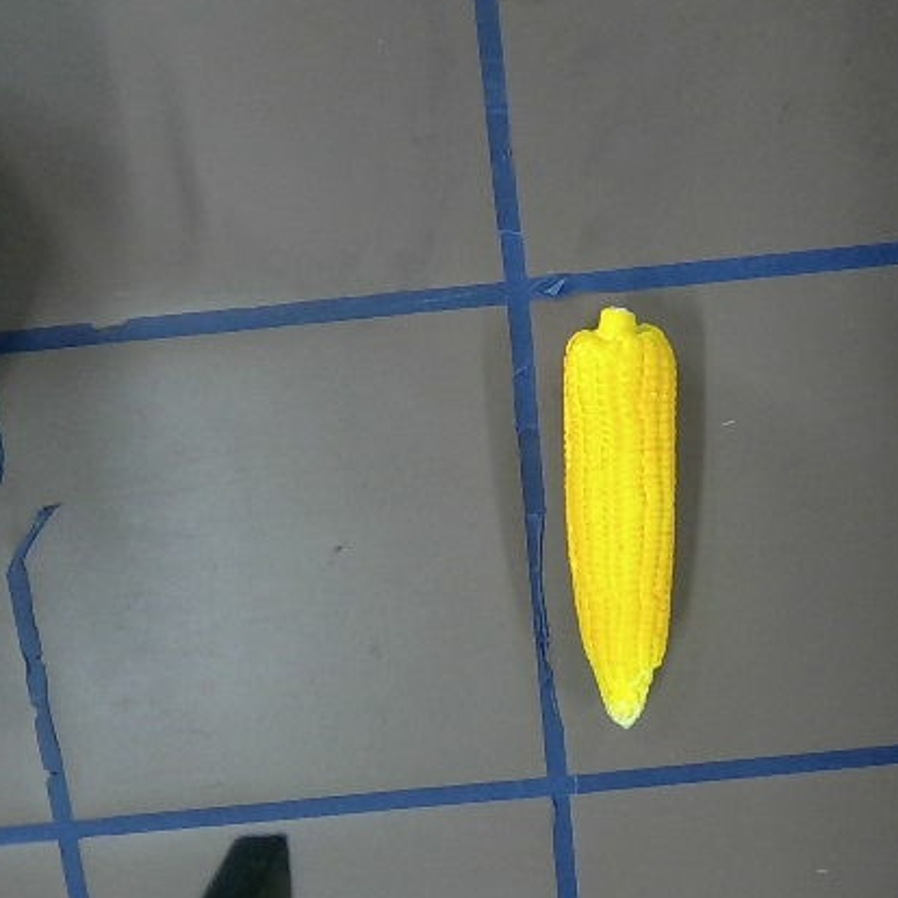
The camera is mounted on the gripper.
Q1. Exercise: find the lateral displacement from the fingertips to the corn at (621, 363). Reply in plain English.
A1. The left/right gap between the gripper fingers and the corn at (621, 363) measures 2.9 centimetres to the right.

Q2. How far forward, along the gripper's axis, is the corn at (621, 363) from the tips of the jaws? Reply in plain English.
A2. The axial distance from the jaws to the corn at (621, 363) is 26.0 centimetres.

